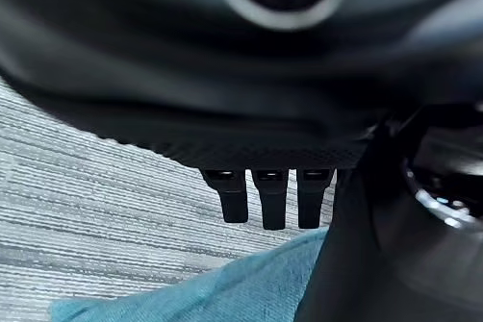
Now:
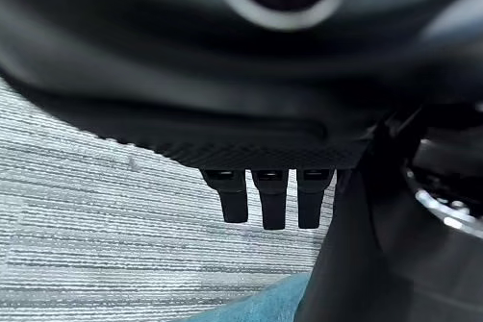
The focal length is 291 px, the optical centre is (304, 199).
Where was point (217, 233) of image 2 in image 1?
[208, 215]
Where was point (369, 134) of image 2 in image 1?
on the gripper
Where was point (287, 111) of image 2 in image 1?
on the gripper
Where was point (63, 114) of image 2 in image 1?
on the gripper
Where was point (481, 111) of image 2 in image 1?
on the gripper
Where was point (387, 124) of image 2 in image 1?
on the gripper
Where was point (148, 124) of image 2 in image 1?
on the gripper
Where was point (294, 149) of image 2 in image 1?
on the gripper
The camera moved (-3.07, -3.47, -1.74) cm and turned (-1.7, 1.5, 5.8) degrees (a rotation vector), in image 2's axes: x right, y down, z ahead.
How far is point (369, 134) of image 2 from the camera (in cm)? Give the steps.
Same point in image 1: it moves with the camera, so can't triangulate
Depth by eye ≈ 6.7 cm
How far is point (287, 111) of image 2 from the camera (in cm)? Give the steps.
Same point in image 1: it moves with the camera, so can't triangulate
Depth by eye ≈ 5.7 cm
